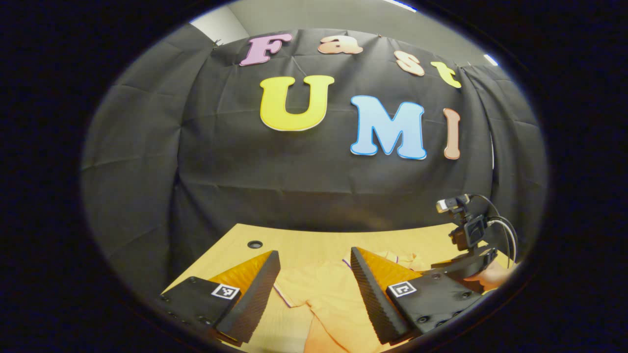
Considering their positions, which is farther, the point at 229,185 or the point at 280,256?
the point at 229,185

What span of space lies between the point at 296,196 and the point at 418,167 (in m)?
0.635

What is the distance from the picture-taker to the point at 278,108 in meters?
0.691

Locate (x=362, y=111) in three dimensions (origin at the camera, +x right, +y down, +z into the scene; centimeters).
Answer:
(24.3, -39.8, 69.1)

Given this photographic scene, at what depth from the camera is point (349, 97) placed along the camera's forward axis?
68.7 cm

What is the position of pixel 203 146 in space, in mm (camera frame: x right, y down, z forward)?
(-619, -219, 701)

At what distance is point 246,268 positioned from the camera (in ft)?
0.323

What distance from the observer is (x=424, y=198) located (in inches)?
26.09

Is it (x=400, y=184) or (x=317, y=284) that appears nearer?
(x=317, y=284)

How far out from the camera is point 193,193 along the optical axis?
0.716m

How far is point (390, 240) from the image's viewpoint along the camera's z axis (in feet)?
1.836

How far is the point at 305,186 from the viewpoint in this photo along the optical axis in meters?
0.708

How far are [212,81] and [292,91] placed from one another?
607 millimetres

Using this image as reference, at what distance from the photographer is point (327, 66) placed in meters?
0.682

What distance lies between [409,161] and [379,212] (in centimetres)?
33.0

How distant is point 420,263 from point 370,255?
0.482 meters

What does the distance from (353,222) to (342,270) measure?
0.335 metres

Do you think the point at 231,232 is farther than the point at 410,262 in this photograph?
Yes

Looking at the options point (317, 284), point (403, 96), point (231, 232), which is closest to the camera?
point (317, 284)

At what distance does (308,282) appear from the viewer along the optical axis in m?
0.350

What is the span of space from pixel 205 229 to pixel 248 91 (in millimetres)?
951

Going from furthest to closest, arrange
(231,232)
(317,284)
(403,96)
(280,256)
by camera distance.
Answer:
(403,96) → (231,232) → (280,256) → (317,284)

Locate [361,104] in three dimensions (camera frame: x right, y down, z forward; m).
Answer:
(0.242, -0.443, 0.691)
